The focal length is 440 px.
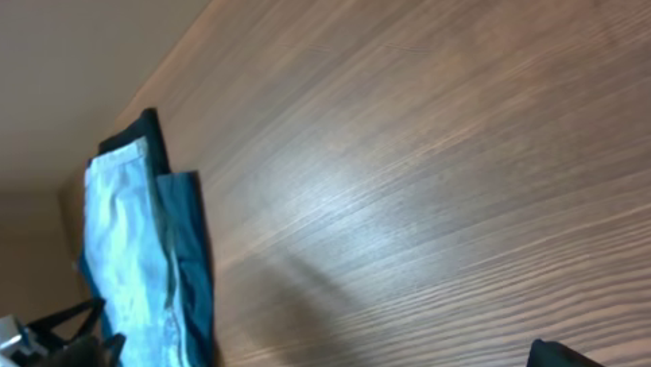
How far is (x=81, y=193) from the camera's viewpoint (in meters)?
0.985

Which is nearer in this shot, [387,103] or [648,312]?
[648,312]

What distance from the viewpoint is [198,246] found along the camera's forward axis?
69.6 centimetres

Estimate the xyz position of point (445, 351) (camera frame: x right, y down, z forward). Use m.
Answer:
(0.128, 0.179, 0.460)

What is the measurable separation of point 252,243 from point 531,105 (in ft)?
1.348

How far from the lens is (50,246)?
1.004m

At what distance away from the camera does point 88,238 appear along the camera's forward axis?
32.85 inches

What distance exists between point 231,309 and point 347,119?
0.355 m

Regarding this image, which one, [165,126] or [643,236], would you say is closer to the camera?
[643,236]

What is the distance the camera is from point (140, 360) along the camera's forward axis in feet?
2.475

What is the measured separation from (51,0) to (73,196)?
569 millimetres

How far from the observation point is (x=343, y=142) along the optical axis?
1.751 feet

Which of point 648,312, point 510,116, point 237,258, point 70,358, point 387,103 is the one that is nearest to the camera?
point 70,358

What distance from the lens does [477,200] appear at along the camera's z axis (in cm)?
43.4

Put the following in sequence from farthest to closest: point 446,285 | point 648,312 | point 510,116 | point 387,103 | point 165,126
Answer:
point 165,126
point 387,103
point 446,285
point 510,116
point 648,312

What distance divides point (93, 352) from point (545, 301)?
16.00 inches

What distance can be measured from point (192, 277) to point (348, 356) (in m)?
0.308

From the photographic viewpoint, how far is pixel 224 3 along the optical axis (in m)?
0.658

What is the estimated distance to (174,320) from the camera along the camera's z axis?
70.8cm

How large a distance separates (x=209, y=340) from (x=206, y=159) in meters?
0.293

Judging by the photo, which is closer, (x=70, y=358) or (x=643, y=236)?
(x=70, y=358)

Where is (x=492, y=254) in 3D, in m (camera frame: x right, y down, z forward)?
(0.164, 0.070, 0.427)

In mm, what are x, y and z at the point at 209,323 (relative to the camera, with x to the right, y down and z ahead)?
(-188, 226, 699)
